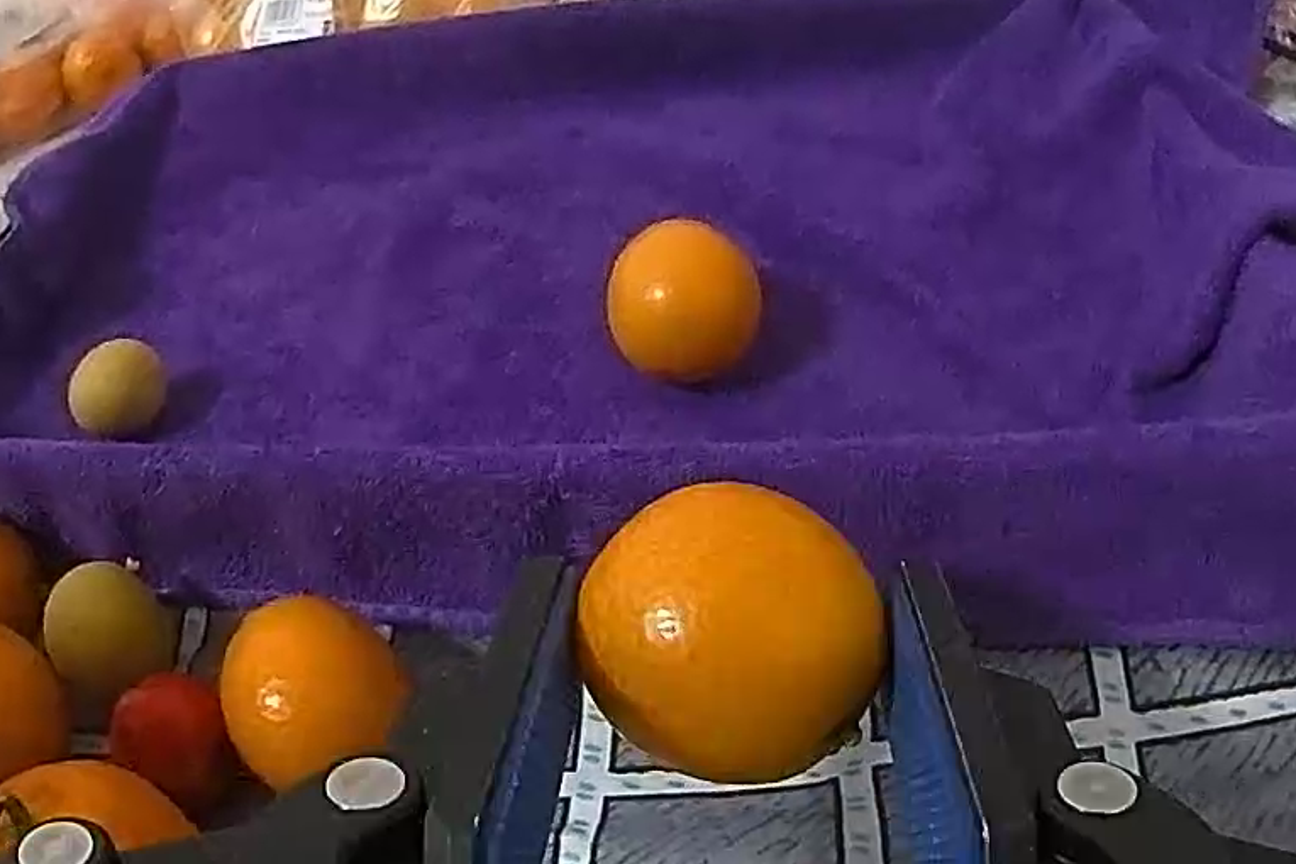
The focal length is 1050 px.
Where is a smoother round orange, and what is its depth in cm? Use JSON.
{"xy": [731, 632], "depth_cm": 9.8}
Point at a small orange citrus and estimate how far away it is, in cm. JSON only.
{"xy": [683, 299], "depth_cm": 20.7}
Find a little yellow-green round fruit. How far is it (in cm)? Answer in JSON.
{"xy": [116, 387], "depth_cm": 21.3}
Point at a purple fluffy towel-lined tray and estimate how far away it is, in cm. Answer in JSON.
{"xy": [1052, 273], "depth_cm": 23.1}
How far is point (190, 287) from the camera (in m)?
0.28
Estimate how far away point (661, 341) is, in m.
0.21
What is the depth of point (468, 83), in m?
0.33
